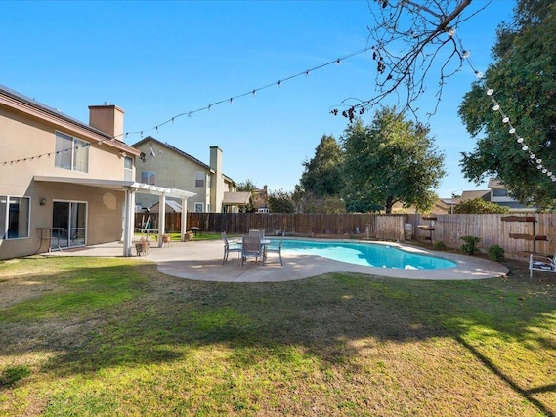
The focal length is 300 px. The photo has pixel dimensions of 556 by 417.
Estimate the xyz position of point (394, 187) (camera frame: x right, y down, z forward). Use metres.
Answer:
(8.97, -1.66, 23.77)

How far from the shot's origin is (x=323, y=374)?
327 centimetres

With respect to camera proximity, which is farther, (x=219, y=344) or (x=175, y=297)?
(x=175, y=297)

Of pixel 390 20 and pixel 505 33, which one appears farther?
pixel 505 33

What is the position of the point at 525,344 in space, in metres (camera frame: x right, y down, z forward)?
(3.36, 1.85, 4.26)

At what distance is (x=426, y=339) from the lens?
168 inches

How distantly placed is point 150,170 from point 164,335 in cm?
2553

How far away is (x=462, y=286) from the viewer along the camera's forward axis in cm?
753

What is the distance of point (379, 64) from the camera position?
4.17 meters

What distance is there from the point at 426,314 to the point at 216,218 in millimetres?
20612

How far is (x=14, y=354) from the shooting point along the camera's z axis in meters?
3.48

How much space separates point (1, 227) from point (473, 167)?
725 inches

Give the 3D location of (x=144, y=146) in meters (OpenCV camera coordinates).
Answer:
(-12.37, -5.67, 27.23)

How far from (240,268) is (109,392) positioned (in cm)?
630

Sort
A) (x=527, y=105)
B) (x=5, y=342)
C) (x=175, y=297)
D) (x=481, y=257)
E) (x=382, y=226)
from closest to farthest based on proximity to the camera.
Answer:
(x=5, y=342) → (x=175, y=297) → (x=527, y=105) → (x=481, y=257) → (x=382, y=226)

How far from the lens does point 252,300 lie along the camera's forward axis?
5.83 metres

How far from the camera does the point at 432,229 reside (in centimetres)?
1755

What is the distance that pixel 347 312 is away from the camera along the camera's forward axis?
209 inches

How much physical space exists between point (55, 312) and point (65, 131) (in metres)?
9.85

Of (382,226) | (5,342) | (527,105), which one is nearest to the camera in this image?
(5,342)

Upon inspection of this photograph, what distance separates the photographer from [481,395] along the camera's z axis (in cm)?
303

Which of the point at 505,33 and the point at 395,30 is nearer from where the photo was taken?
the point at 395,30

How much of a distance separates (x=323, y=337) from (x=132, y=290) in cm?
437
